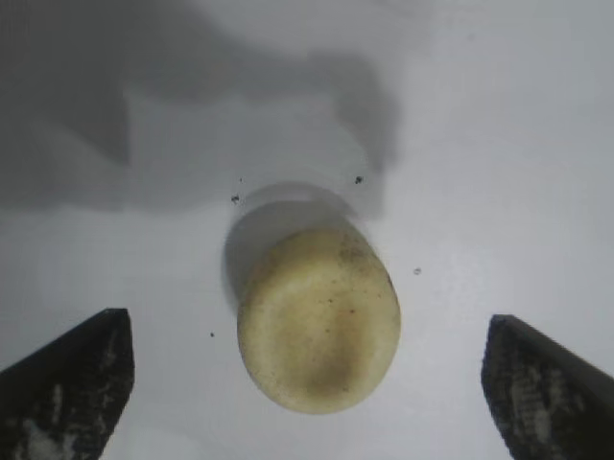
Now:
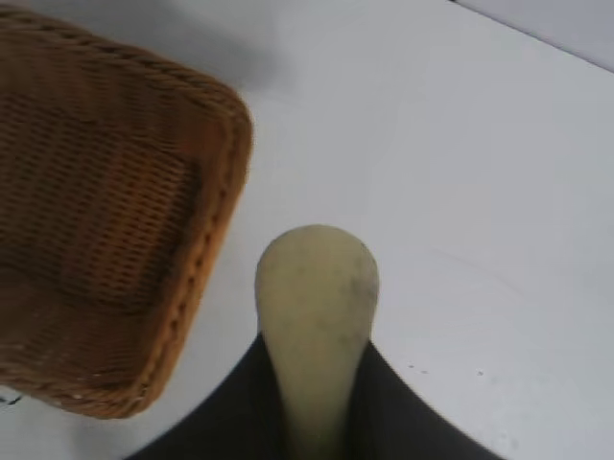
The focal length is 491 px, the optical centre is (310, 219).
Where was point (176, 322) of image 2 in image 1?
out of view
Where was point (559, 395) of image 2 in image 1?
[418, 168]
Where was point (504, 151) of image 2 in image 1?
out of view
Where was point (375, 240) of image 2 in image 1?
out of view
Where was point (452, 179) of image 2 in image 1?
out of view
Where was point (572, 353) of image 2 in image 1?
[425, 89]
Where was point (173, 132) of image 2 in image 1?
out of view
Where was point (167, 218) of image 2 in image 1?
out of view
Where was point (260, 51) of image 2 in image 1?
out of view
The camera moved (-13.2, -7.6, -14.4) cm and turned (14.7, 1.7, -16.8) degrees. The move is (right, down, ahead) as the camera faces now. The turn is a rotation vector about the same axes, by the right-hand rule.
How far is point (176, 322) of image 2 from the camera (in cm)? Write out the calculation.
Same point in image 1: out of view, so can't triangulate
Estimated depth ≈ 25.5 cm
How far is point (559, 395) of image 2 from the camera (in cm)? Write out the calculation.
Same point in image 1: (418, 168)
Lens distortion: small
With the camera's turn undone = (418, 168) rotated by (-14.7, -1.7, 16.8) degrees = (396, 325)
Shift in x = 396 − 559 = -163 px
Pixels from centre = 396 − 310 = 86 px
Depth = (focal length × move right − pixels from centre × move ahead) / shift = (491 × (-13.2) − 86 × (-14.4)) / (-163) = (-6481.2 − (-1238.4)) / (-163) = -5242.8 / (-163) = 32.2 cm
